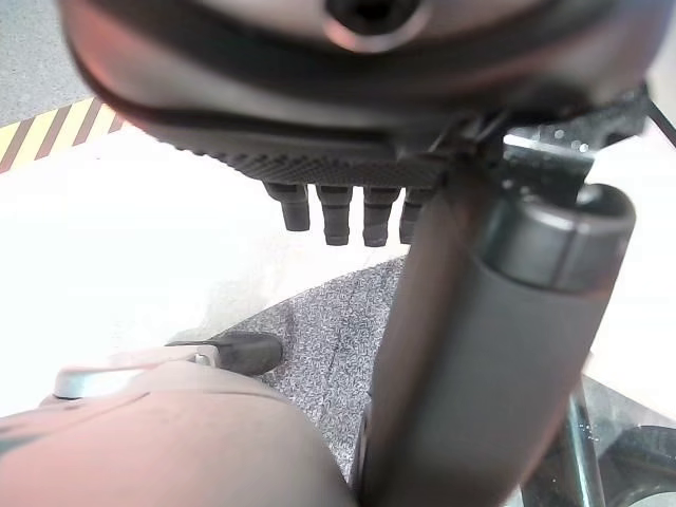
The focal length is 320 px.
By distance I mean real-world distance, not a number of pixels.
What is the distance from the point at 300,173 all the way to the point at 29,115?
2.534 feet

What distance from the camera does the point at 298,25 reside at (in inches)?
1.89

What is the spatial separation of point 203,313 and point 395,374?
564 mm

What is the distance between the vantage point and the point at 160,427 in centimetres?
10.1

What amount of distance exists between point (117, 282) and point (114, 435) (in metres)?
0.549

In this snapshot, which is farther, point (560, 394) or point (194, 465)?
point (194, 465)

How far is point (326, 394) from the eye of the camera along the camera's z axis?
1.964 feet

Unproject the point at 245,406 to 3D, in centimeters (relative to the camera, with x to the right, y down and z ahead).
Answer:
(-4.3, 5.5, 12.6)

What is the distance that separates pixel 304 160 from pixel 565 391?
7.1 centimetres

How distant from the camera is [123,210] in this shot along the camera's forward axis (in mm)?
561

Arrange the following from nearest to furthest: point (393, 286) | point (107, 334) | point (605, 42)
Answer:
point (605, 42) → point (107, 334) → point (393, 286)

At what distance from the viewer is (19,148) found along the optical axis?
0.536 metres

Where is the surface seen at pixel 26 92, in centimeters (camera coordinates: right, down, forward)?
(-58.7, -31.3, 55.6)

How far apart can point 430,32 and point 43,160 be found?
754mm

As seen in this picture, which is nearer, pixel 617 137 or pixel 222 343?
pixel 617 137

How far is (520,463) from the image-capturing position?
6.8 centimetres

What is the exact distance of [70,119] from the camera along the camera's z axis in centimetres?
56.9

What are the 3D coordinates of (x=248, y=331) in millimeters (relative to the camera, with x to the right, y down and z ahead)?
(-193, 116, 580)

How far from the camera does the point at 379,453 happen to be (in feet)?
0.255

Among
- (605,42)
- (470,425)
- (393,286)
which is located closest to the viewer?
(605,42)

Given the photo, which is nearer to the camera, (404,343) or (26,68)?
(404,343)

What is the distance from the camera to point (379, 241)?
17.4 cm

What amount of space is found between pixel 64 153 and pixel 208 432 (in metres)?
0.695
